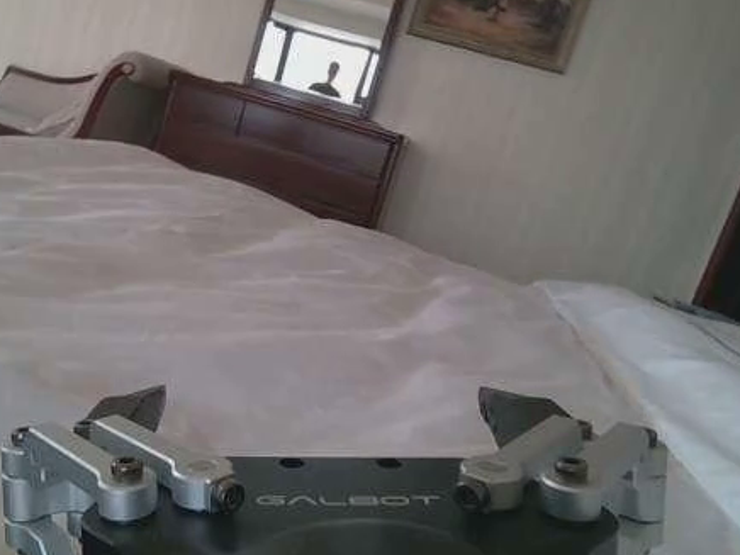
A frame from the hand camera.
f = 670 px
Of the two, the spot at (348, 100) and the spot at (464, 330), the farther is the spot at (348, 100).
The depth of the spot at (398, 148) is 3.02 metres.
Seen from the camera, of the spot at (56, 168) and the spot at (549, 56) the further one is the spot at (549, 56).
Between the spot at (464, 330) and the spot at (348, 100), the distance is 2.79 metres.
